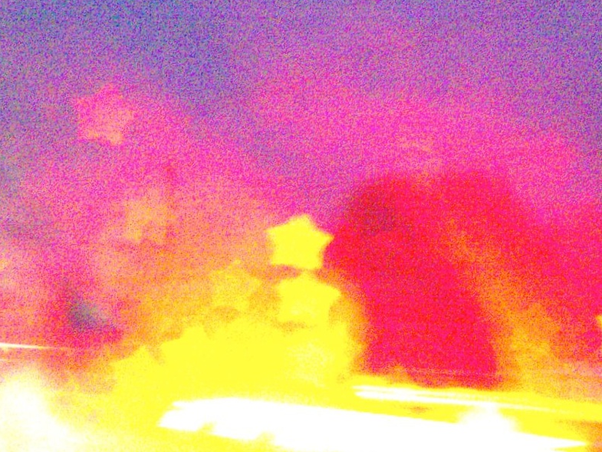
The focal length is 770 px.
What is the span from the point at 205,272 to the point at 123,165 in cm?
65

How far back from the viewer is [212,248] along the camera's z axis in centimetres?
327

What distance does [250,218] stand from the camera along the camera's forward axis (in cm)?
310

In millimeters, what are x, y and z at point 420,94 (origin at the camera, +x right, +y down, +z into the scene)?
(304, -321, 1952)

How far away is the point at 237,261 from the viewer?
10.9ft

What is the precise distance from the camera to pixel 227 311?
3365 mm

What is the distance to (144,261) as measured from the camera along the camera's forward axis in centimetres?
320

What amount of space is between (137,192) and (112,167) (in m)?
0.38

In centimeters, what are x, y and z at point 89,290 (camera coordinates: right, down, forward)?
(-87, 26, 322)

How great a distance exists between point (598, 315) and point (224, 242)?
1647 millimetres

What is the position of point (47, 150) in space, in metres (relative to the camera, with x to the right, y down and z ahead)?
(-1.03, -0.29, 3.24)

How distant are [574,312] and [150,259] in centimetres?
186

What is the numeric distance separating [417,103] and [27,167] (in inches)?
70.1

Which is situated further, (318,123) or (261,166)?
(261,166)

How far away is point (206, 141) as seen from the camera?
2858mm

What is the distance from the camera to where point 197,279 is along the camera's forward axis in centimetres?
340

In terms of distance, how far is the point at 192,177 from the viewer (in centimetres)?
296

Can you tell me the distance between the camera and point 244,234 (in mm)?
3255

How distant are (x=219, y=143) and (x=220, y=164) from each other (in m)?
0.17
